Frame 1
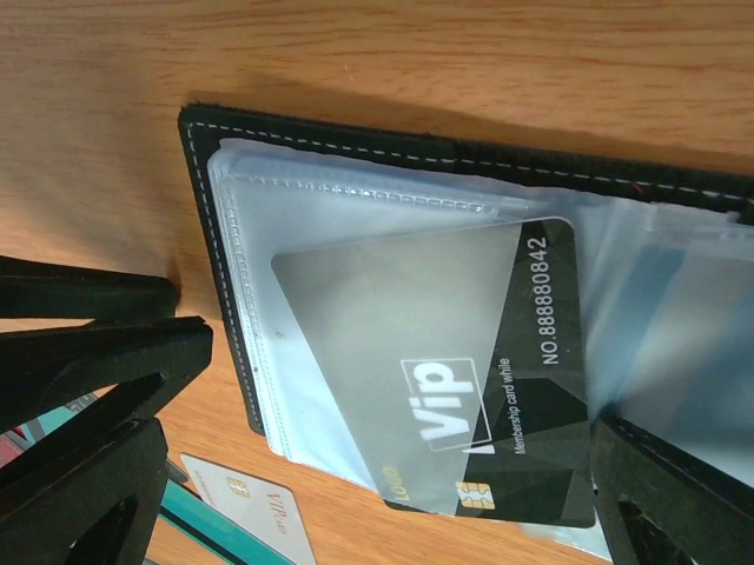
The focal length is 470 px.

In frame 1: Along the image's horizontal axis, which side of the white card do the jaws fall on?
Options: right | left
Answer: right
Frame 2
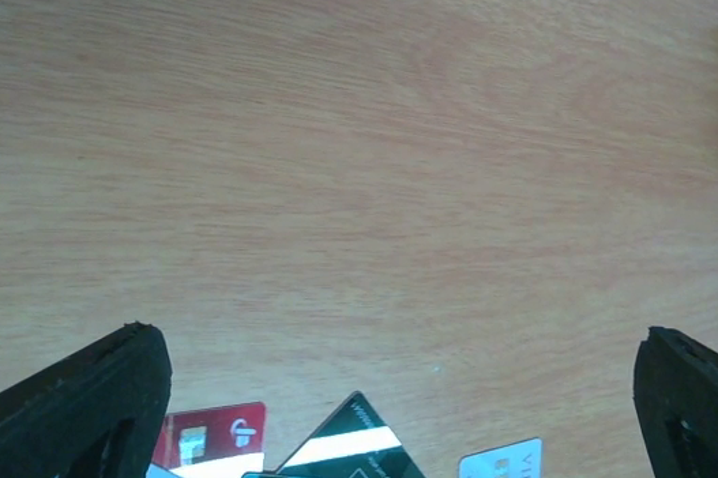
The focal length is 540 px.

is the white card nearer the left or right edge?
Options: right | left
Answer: right
